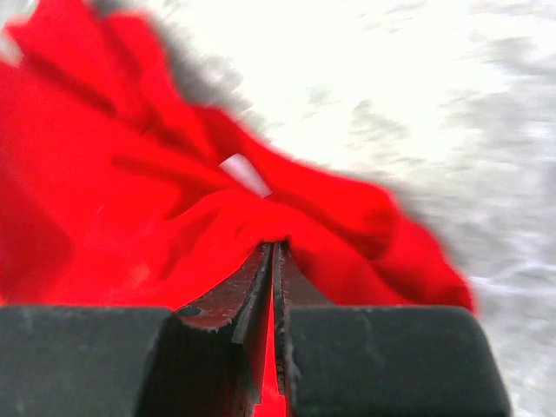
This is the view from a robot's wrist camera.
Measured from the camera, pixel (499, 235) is 13.7 centimeters away.
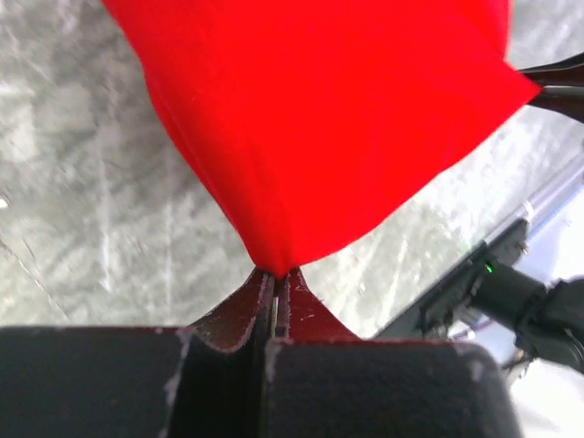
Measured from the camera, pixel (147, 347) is 3.3 centimeters away.
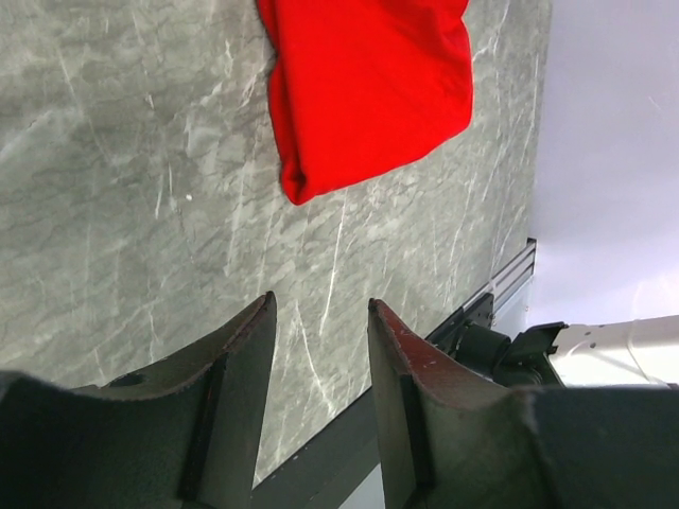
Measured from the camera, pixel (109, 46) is 19.9 centimeters away.
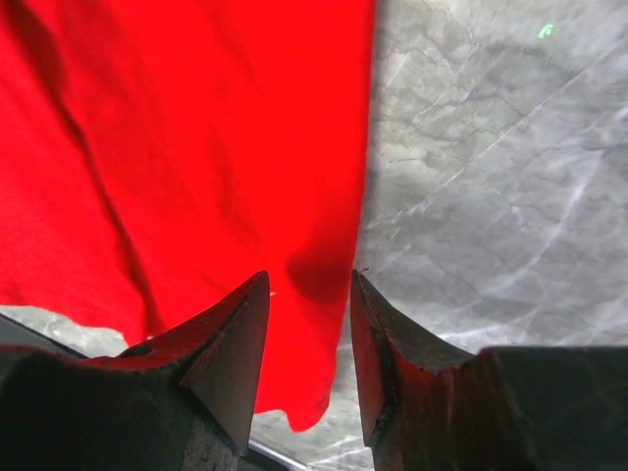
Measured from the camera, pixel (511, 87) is 10.8 centimeters away.
